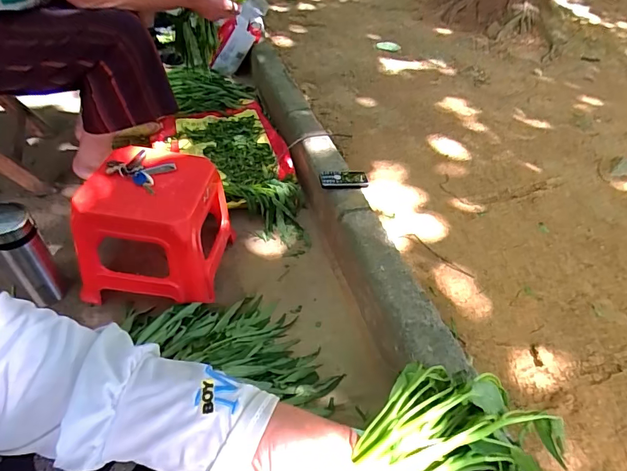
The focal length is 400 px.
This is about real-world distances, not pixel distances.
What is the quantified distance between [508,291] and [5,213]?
1028mm

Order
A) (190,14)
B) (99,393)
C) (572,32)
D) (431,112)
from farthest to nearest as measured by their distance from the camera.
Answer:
(572,32)
(431,112)
(190,14)
(99,393)

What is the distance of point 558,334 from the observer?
0.84 meters

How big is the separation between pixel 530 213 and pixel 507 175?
18.2cm

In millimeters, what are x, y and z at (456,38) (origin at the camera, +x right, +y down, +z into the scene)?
(744, -1020, 2100)

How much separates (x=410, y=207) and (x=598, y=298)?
476 mm

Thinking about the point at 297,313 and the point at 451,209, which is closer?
the point at 297,313

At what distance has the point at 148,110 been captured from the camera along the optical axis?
38.21 inches

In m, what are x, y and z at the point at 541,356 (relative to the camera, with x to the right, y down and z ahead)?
(0.446, 0.237, 0.790)

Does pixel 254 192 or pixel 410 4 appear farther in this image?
pixel 410 4

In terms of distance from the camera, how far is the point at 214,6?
902 mm

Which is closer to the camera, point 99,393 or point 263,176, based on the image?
point 99,393

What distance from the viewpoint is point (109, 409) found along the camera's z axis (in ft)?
0.78

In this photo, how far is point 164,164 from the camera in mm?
825

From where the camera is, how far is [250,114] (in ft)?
4.61

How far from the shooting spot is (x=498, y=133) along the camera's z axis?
4.808 ft

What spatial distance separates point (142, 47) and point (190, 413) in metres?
0.83

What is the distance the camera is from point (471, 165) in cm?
127.2

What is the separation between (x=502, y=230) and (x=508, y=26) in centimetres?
162.7

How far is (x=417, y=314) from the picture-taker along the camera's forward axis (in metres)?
0.76

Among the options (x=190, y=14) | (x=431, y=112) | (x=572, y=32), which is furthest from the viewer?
(x=572, y=32)

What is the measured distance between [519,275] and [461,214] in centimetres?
22.6

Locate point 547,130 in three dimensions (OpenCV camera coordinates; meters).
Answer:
(0.863, -0.385, 1.489)
